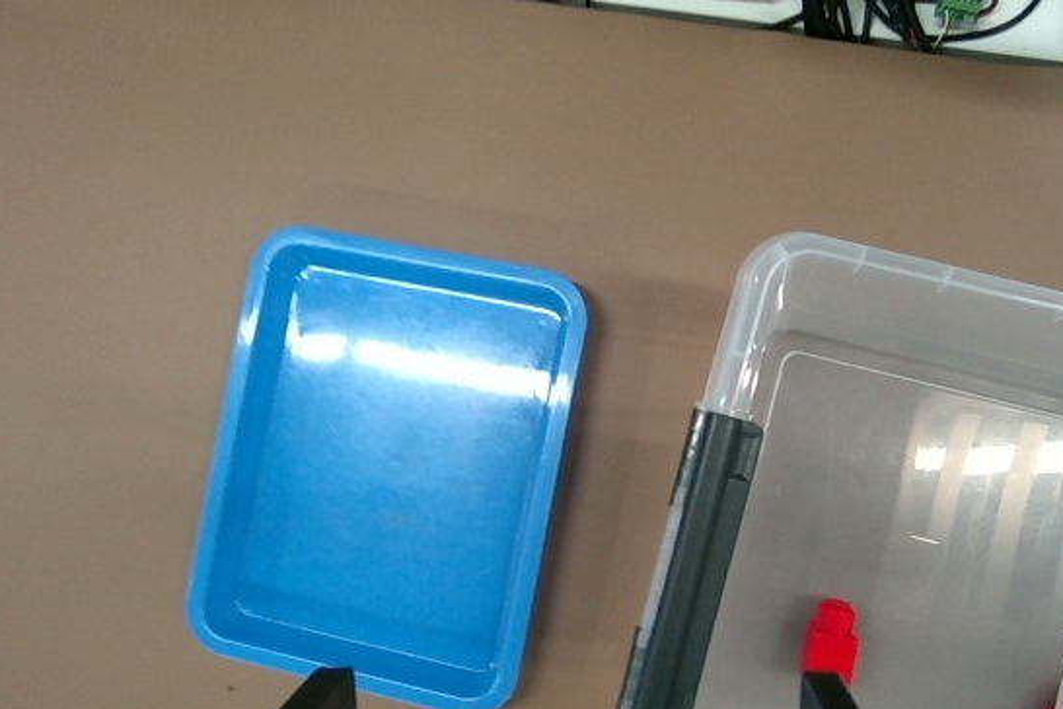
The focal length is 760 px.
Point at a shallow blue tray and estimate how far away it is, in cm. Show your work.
Pixel: (388, 460)
Opposite edges: (217, 437), (551, 503)
Size in pixels = sqrt((551 - 217)^2 + (503 - 437)^2) = 340 px
Real size: about 26.1 cm
Depth = focal length * real size / size in pixels = 760 * 26.1 / 340 = 58.3 cm
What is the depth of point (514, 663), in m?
0.545
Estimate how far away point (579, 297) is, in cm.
54.2
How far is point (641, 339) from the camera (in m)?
0.569
